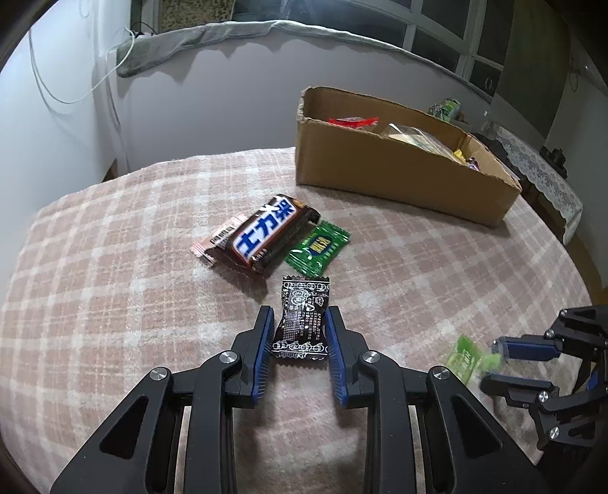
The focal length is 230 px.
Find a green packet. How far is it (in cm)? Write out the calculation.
Pixel: (311, 256)
Edges: (305, 238), (332, 259)
Size in the image = √((332 − 305)² + (259 − 238)²) = 34 px
Real size ≈ 2.3 cm
Depth = focal length × real size / size in the image = 230 × 2.3 / 34 = 15.6 cm
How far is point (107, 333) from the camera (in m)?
0.10
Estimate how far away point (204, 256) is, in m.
0.15
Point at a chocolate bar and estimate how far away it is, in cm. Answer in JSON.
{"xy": [304, 297], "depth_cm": 12.8}
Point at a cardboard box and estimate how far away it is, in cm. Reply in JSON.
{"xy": [334, 157], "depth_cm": 17.9}
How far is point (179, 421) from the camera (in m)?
0.06
